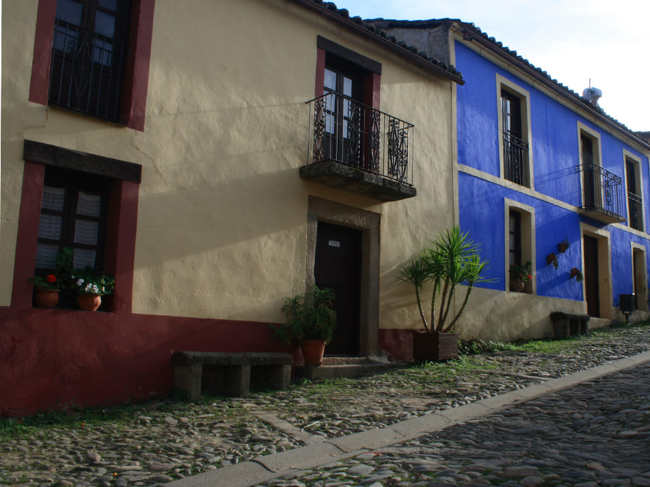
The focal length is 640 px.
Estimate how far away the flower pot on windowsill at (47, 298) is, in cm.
647.7
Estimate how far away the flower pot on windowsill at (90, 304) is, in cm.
673.0
